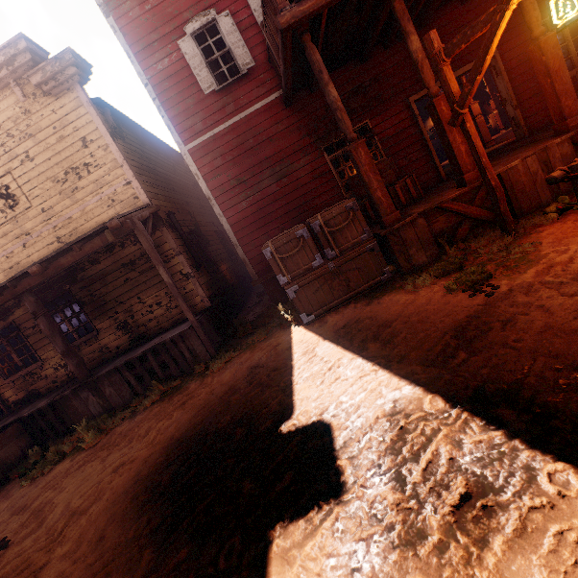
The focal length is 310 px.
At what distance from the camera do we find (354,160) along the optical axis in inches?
222

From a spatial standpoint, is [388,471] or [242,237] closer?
[388,471]

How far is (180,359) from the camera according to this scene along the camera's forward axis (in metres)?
7.18

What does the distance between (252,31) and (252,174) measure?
135 inches

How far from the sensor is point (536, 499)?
64.7 inches

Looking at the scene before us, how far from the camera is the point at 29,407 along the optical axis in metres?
8.16

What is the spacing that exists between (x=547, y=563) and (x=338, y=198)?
7.93 metres

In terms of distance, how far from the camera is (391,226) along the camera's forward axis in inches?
228

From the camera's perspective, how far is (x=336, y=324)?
5.48 meters

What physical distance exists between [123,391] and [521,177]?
31.1ft

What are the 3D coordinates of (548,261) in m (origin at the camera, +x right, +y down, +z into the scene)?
(3.21, -0.34, 3.79)

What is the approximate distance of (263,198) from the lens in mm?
8415

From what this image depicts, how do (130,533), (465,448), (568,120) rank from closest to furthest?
(465,448) → (130,533) → (568,120)

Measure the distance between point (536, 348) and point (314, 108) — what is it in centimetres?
761

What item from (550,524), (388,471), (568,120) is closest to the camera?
(550,524)

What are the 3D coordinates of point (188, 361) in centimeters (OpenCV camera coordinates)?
(-234, 169, 720)

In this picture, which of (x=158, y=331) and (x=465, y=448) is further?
(x=158, y=331)

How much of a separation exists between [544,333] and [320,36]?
6015 mm

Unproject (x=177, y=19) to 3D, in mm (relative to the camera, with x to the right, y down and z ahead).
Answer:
(-2795, -6728, 7592)

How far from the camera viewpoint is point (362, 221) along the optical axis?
6011 mm

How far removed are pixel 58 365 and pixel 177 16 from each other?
10.1 m

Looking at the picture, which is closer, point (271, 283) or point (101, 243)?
point (101, 243)

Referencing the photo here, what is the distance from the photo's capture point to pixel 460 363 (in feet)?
9.55
